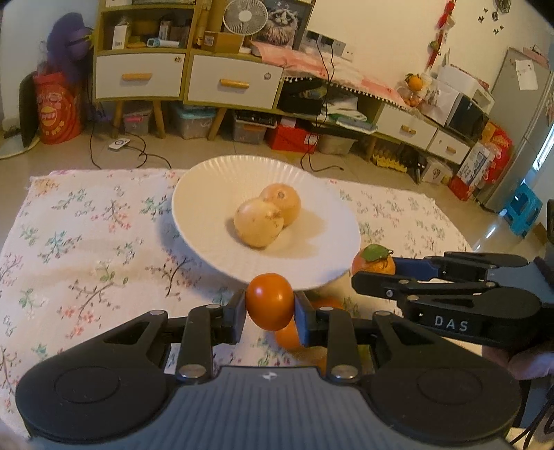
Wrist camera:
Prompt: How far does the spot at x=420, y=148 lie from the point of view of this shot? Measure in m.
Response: About 1.306 m

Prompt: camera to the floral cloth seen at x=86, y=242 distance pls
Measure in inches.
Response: About 8.6 in

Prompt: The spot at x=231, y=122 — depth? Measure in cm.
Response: About 109.1 cm

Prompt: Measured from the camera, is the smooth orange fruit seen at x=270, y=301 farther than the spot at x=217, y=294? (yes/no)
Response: No

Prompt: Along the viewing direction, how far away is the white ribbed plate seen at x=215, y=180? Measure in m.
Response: About 0.300 m

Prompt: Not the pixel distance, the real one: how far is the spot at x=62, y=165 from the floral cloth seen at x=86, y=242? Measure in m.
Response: About 0.859 m

